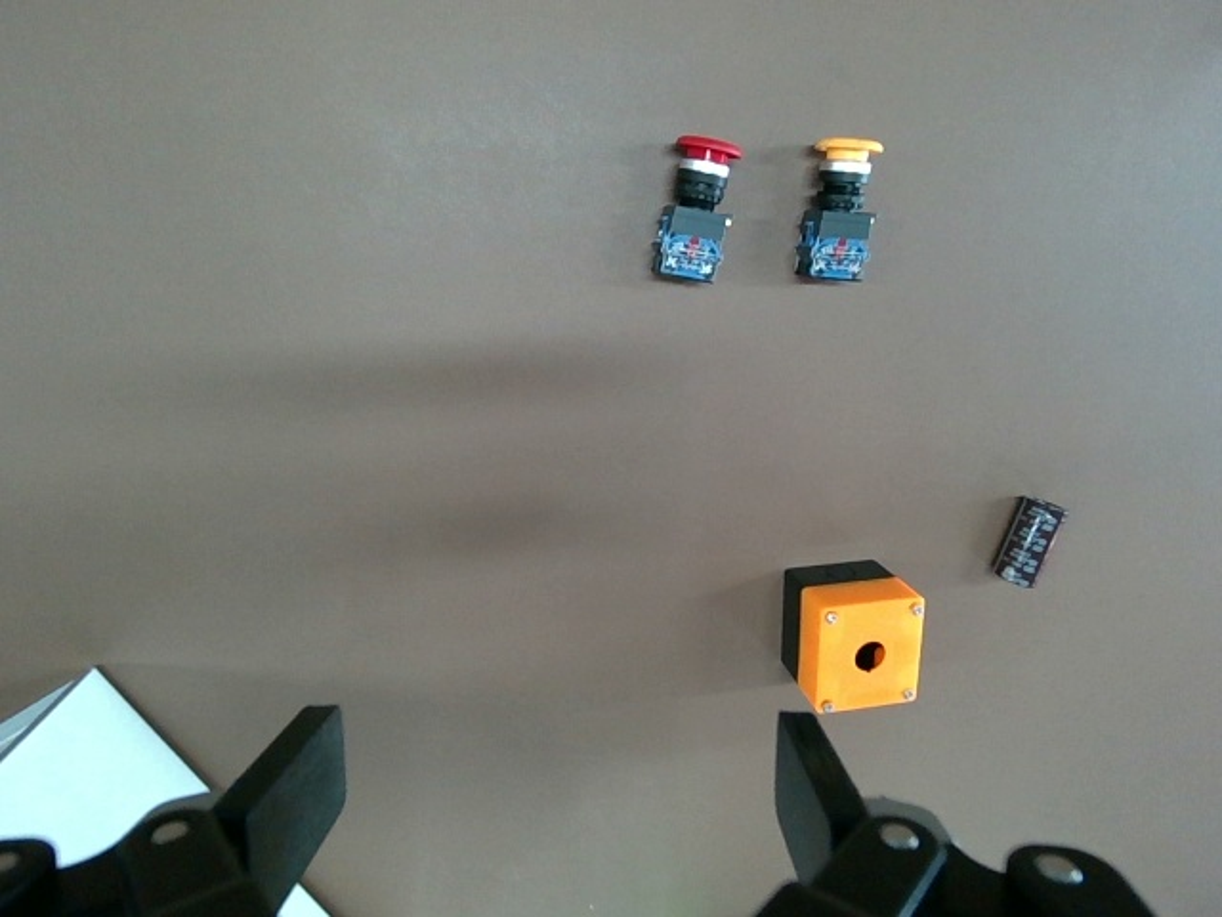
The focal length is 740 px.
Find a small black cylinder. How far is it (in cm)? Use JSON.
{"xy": [1032, 541], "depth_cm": 52.8}
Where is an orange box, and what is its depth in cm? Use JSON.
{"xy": [858, 640], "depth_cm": 47.9}
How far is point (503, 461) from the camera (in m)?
0.470
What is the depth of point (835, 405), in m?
0.496
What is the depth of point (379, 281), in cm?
42.9
